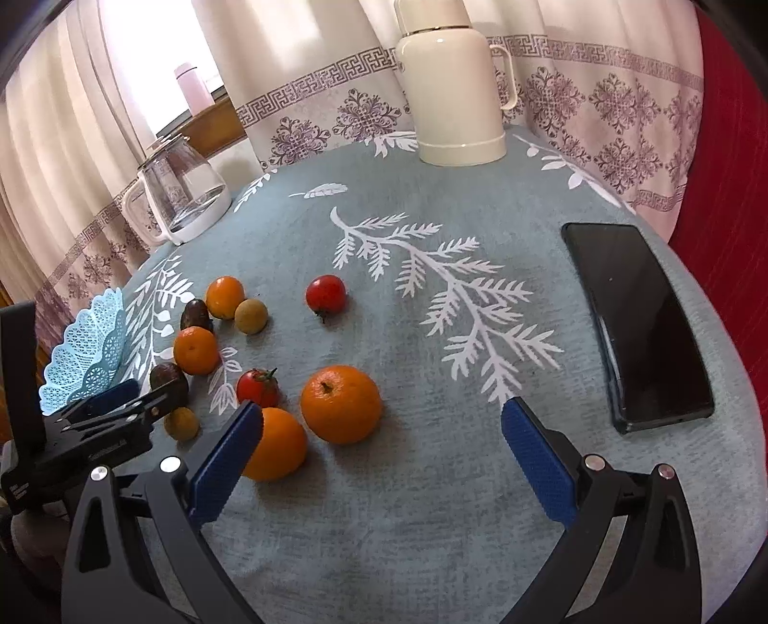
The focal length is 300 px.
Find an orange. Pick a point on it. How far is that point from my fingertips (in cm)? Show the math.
Where the fingertips would meet: at (383, 398), depth ≈ 12.9 cm
Orange: at (342, 406), depth ≈ 12.8 cm
Forward = object depth - fingertip depth = 12.8 - 12.9 = -0.1 cm
Right of the fingertips ≈ -1.9 cm
Down from the fingertips ≈ 0.4 cm
Total distance = √(forward² + right² + down²) = √((-0.1)² + (-1.9)² + 0.4²) = 1.9 cm
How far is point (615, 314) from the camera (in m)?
0.135
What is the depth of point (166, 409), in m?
0.155
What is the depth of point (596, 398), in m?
0.117
